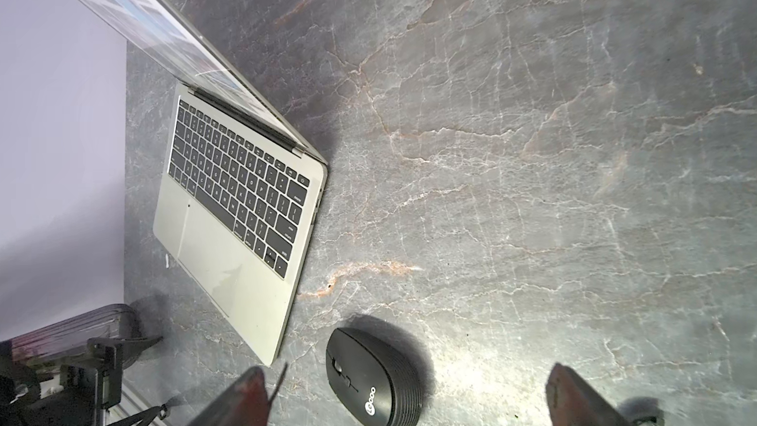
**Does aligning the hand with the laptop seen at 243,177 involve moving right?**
No

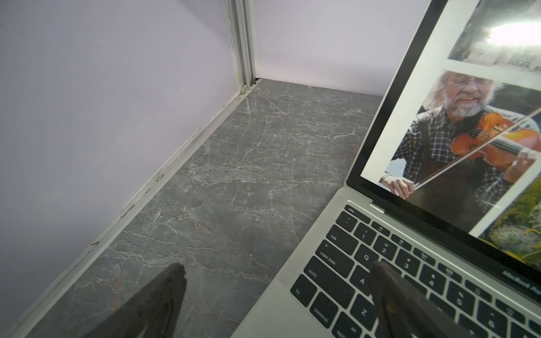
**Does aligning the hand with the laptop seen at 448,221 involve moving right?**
Yes

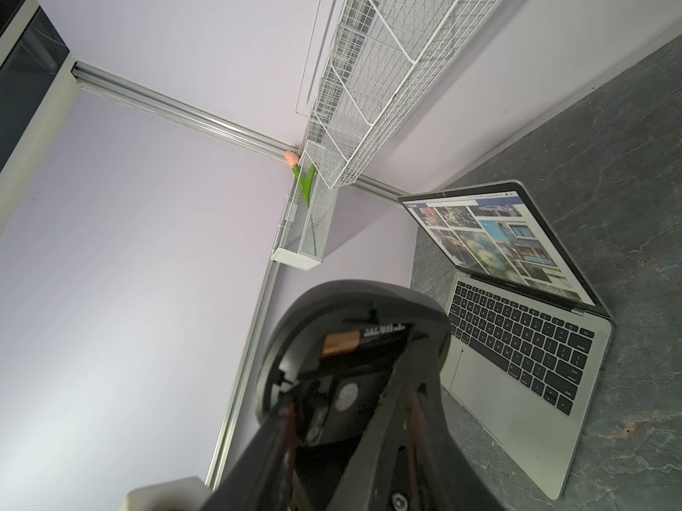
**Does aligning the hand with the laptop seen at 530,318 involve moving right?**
Yes

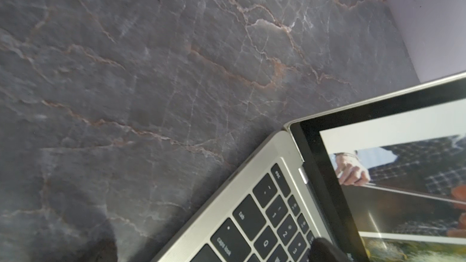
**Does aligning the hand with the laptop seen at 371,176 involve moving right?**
Yes

